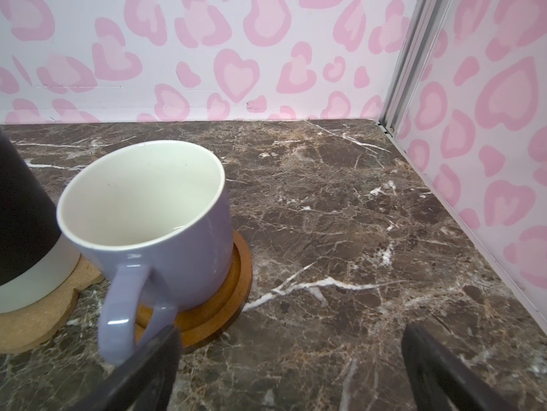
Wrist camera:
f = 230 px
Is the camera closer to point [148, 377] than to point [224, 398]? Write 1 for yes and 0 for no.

1

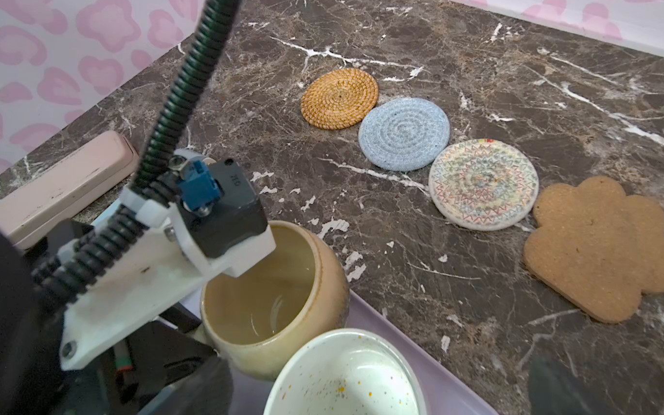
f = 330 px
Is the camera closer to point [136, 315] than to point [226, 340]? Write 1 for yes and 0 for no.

1

